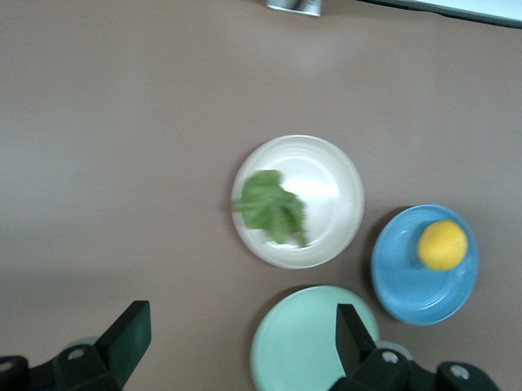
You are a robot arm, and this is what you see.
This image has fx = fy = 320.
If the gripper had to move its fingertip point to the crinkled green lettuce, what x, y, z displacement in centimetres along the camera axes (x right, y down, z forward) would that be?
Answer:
(1.9, -4.9, 28.6)
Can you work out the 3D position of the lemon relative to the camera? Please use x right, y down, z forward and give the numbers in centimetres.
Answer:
(27.2, 6.6, 47.5)
